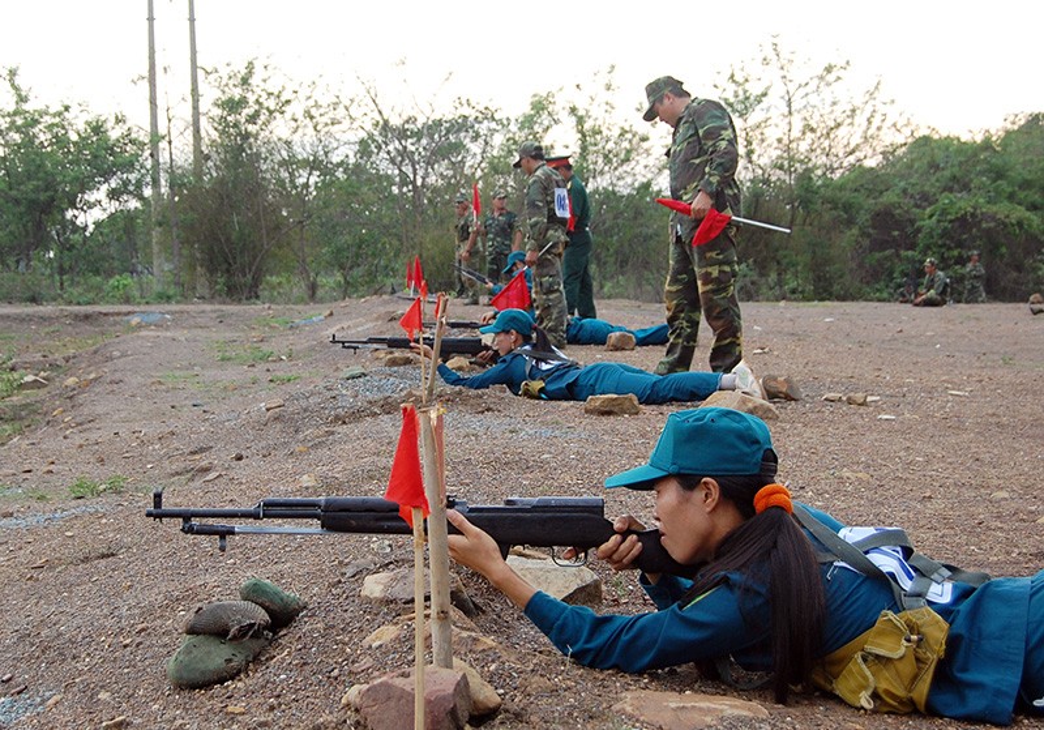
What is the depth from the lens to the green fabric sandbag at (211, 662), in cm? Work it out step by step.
Edges: (167, 678), (268, 639)
Physical size across the view ≈ 32.0 cm
Size in pixels = √((268 - 167)² + (678 - 639)²) = 108 px
Focal length ≈ 970 px
Depth = focal length × physical size / size in pixels = 970 × 32.0 / 108 = 287.4 cm
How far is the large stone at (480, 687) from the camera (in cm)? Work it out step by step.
Edges: (454, 656), (477, 717)
Physical size across the view ≈ 15.3 cm
Size in pixels = √((477 - 454)² + (717 - 656)²) = 65 px
Depth = focal length × physical size / size in pixels = 970 × 15.3 / 65 = 228.3 cm
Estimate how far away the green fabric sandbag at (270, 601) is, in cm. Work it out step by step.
Edges: (249, 579), (294, 620)
Physical size across the view ≈ 19.6 cm
Size in pixels = √((294 - 249)² + (620 - 579)²) = 61 px
Depth = focal length × physical size / size in pixels = 970 × 19.6 / 61 = 311.7 cm
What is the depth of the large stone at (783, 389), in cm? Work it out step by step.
Edges: (762, 387), (799, 389)
Physical size across the view ≈ 27.3 cm
Size in pixels = √((799 - 762)² + (389 - 387)²) = 37 px
Depth = focal length × physical size / size in pixels = 970 × 27.3 / 37 = 715.7 cm
